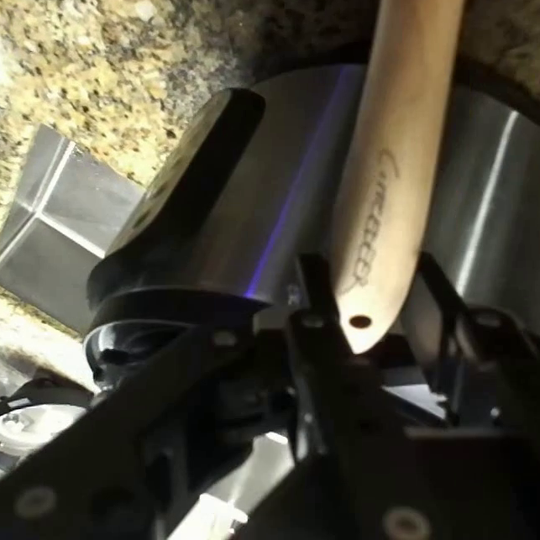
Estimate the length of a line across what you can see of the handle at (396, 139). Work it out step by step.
Physical span ≈ 2.1 cm
Opposite edges: (355, 131), (439, 148)
Span in the image = √((439 − 355)² + (148 − 131)²) = 86 px
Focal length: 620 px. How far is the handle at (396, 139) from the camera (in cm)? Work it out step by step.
Depth = focal length × physical span ÷ span in the image = 620 × 2.1 ÷ 86 = 15.1 cm
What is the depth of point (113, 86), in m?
0.44
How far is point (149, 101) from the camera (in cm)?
43.7
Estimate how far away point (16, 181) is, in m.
0.63
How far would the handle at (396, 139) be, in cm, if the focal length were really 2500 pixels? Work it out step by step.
Depth = focal length × physical span ÷ span in the image = 2500 × 2.1 ÷ 86 = 61.0 cm
